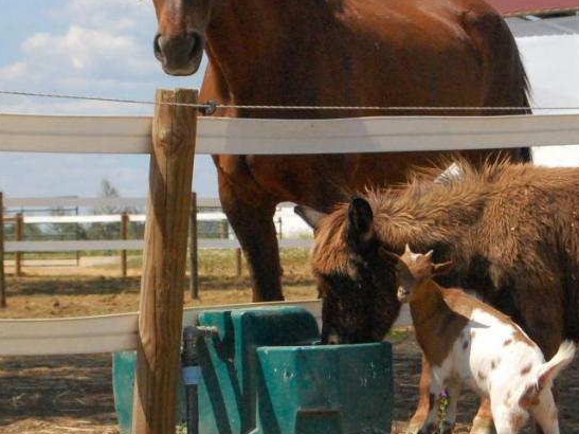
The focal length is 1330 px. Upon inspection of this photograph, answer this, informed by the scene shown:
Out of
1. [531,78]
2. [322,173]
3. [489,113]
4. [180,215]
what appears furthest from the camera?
[531,78]

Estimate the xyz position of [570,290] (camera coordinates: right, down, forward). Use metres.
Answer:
(1.19, 0.31, 5.64)

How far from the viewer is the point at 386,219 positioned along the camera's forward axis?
5.44 metres

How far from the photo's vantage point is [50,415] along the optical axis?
7212mm

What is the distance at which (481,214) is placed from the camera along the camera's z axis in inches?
221

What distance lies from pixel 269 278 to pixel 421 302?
61.8 inches

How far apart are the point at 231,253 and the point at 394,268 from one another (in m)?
21.4

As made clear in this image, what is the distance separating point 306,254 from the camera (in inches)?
910

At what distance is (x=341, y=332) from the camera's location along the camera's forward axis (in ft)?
17.6

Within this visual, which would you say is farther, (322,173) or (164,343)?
(322,173)

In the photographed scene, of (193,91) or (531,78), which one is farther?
(531,78)

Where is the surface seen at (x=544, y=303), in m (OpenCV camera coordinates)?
(1.05, 0.36, 5.47)

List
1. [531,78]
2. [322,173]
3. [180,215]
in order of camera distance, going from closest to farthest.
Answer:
1. [180,215]
2. [322,173]
3. [531,78]

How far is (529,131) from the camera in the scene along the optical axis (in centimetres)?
640

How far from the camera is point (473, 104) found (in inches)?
318

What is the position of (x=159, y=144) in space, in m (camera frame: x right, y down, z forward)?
(-0.49, -0.28, 5.06)

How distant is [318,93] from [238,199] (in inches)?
25.8

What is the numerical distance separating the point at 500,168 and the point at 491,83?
2.69 m

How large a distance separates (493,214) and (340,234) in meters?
0.72

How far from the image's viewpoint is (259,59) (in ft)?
21.1

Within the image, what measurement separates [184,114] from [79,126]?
399 millimetres

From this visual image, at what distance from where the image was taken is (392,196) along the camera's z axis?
571 centimetres

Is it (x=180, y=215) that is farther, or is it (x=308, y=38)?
(x=308, y=38)
